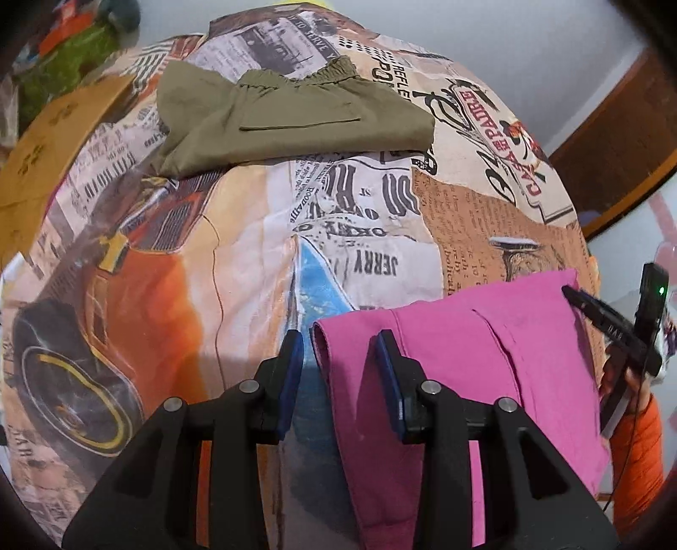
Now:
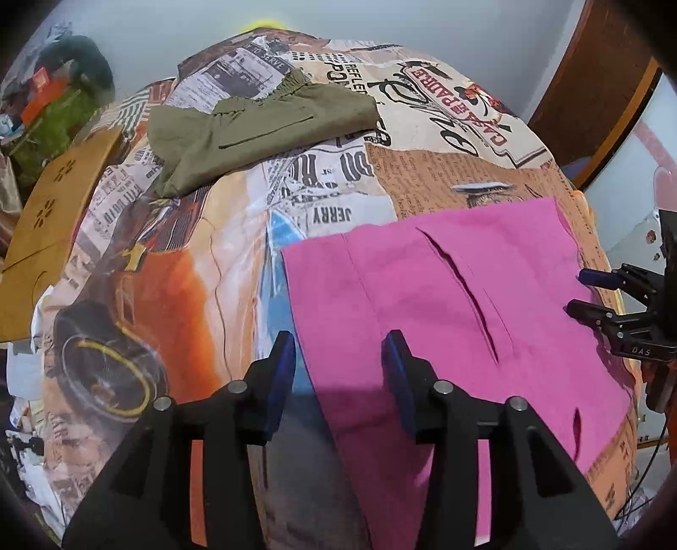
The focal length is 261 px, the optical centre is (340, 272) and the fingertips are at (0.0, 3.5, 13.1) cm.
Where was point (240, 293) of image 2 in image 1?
[250, 352]
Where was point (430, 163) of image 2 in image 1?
[471, 206]
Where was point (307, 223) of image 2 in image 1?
[346, 270]
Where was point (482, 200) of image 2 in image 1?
[515, 259]
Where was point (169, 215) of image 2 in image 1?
[162, 201]
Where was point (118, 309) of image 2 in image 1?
[88, 320]
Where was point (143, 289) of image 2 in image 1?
[120, 299]
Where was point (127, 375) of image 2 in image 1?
[97, 404]
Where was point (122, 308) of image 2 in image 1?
[92, 320]
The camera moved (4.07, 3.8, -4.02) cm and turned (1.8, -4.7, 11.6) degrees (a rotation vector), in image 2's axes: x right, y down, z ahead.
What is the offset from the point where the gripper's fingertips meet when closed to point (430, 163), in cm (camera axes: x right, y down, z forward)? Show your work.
In image 1: (471, 206)
Lens distortion: too large to triangulate
Depth by eye ≈ 29.4 cm
Right of the camera ≈ 11.3 cm
Down from the camera ≈ -13.7 cm
Offset = (right, down, depth) − fingertips = (11.3, -13.7, 29.4) − (0.0, 3.5, 13.1) = (11.3, -17.2, 16.3) cm
Between the fingers? no
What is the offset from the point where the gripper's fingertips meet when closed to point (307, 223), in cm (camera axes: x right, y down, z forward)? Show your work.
In image 1: (346, 270)
Lens distortion: small
Corrected for the turn = (346, 270) rotated by (-1.8, 4.7, -11.6) degrees = (368, 275)
Disparity in x = 368 − 307 = 61 px
Pixels from centre = 368 − 340 = 28 px
Depth = (focal length × move right − pixels from centre × move ahead) ÷ disparity = (261 × 4.07 − 28 × (-4.02)) ÷ 61 = (1062.27 − (-112.56)) ÷ 61 = 1174.83 ÷ 61 = 19.3 cm
Right of the camera = (x − centre x) × depth ÷ focal length = (307 − 340) × 19.3 ÷ 261 = -2.4 cm
Down from the camera = (y − centre y) × depth ÷ focal length = (223 − 272) × 19.3 ÷ 261 = -3.6 cm
Offset = (right, down, depth) − fingertips = (-2.4, -3.6, 19.3) − (0.0, 3.5, 13.1) = (-2.4, -7.1, 6.2) cm
Between the fingers? no
